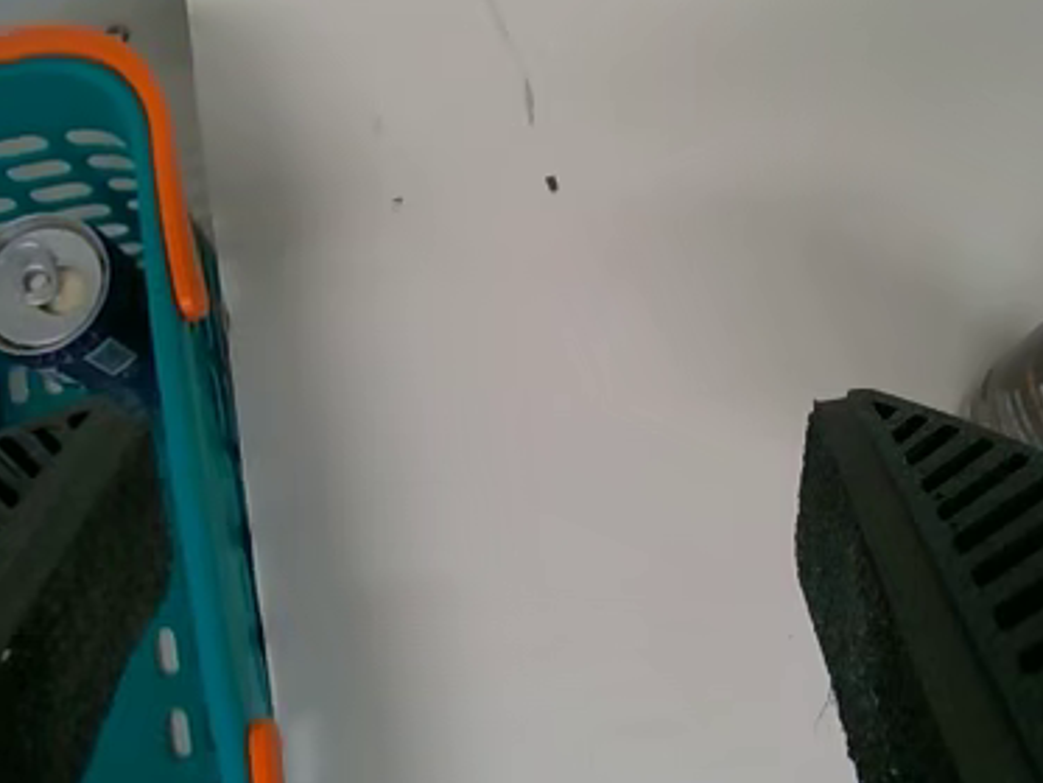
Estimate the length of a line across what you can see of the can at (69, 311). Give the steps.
Actual size: about 5.0 cm
Opposite edges: (49, 367), (97, 235)
Size in pixels = sqrt((97 - 49)^2 + (367 - 235)^2) = 140 px
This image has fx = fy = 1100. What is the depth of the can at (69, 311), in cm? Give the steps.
Distance = focal length * actual size / size in pixels = 1100 * 5.0 / 140 = 39.3 cm
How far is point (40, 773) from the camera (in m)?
0.089
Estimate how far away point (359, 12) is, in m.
0.431
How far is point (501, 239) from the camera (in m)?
0.403
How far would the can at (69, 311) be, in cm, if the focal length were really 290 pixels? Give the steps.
Distance = focal length * actual size / size in pixels = 290 * 5.0 / 140 = 10.4 cm
